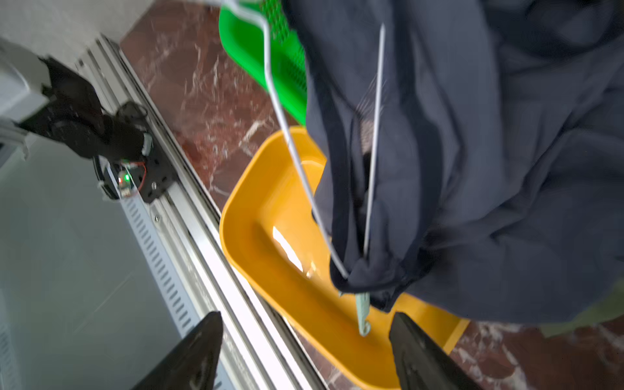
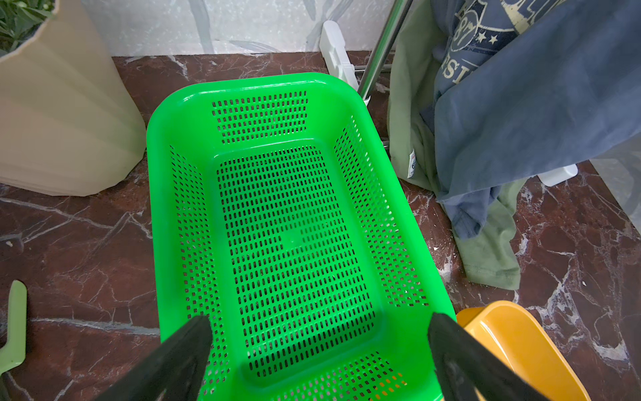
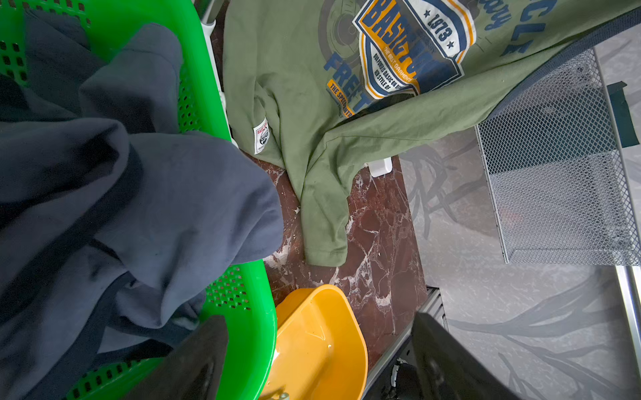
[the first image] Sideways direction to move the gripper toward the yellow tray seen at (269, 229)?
left
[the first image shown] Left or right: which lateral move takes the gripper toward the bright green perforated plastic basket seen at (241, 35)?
left
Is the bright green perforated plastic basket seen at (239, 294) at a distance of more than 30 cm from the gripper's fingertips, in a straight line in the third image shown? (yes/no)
no
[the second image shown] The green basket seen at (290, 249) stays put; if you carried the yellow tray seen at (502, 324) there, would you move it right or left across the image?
left
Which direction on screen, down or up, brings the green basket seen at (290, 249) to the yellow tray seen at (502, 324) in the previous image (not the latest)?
down
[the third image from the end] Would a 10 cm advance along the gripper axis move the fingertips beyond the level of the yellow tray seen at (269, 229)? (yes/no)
no
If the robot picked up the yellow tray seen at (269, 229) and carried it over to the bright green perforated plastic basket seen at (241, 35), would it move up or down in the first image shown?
up
